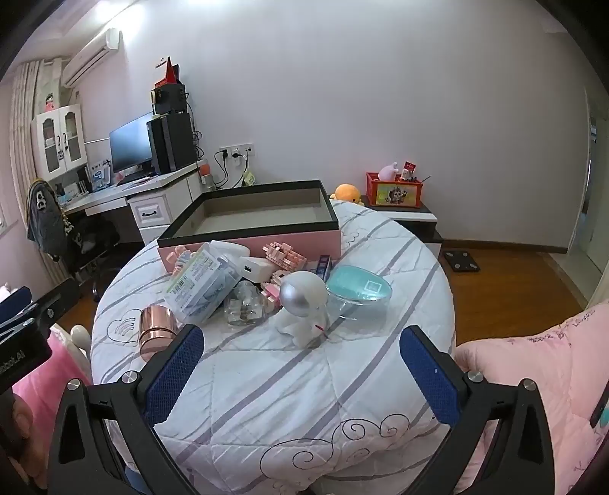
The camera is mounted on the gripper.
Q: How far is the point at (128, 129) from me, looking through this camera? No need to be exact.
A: approximately 118 centimeters
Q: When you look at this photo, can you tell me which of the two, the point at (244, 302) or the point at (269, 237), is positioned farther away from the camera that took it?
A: the point at (269, 237)
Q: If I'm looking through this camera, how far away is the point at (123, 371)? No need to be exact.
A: approximately 18 centimeters
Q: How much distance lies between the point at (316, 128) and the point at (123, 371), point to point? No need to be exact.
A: approximately 151 centimeters
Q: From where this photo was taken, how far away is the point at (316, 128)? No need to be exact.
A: approximately 131 centimeters
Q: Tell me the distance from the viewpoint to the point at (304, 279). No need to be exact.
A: approximately 21 centimeters
